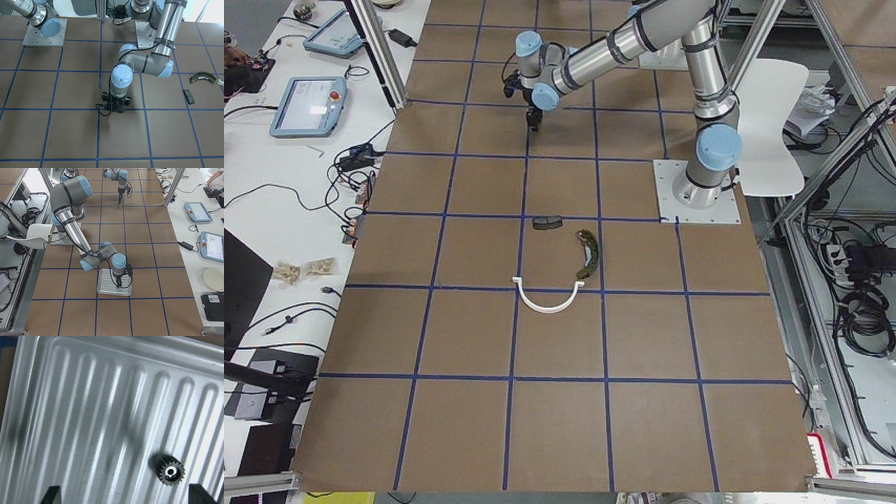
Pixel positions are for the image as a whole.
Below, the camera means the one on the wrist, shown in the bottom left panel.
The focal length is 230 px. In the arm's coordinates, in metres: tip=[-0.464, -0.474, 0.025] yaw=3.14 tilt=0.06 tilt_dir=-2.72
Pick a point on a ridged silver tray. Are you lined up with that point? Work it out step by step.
Ridged silver tray: at (72, 416)
Going straight down, the gripper lands at: (119, 477)
Error right in the image ≈ -0.036 m
Error up in the image ≈ 0.053 m
Image right, in the arm's axes = (cos(yaw), sin(yaw)) = (cos(3.14), sin(3.14)) = (-1.000, 0.002)
Image up, in the arm's axes = (-sin(yaw), cos(yaw)) = (-0.002, -1.000)
Move = error right * image right + error up * image up = -0.036 * (-1.000, 0.002) + 0.053 * (-0.002, -1.000) = (0.036, -0.053) m
New position = tip + move = (-0.464, -0.474) + (0.036, -0.053) = (-0.428, -0.527) m
Distance to move = sqrt(0.036^2 + (-0.053)^2) = 0.064 m
Lined up (within 0.02 m)? 0.064 >= 0.02, so no
